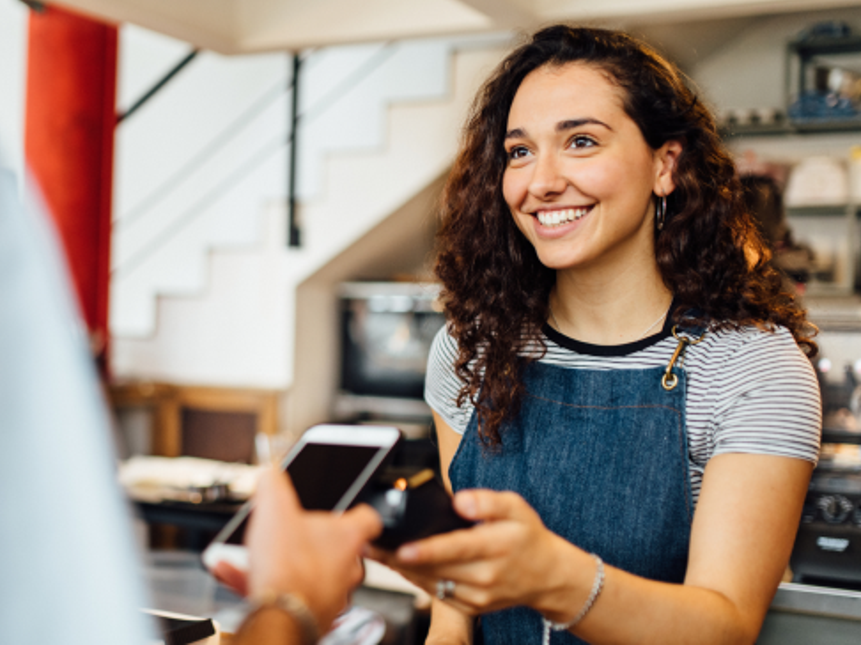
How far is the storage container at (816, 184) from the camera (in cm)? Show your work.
Opposite edges: (786, 188), (848, 187)
Actual size ≈ 29.5 cm
Size in the image = √((848 − 786)² + (188 − 187)²) = 62 px
Focal length ≈ 1050 px
Depth = focal length × actual size / size in the image = 1050 × 29.5 / 62 = 499.6 cm
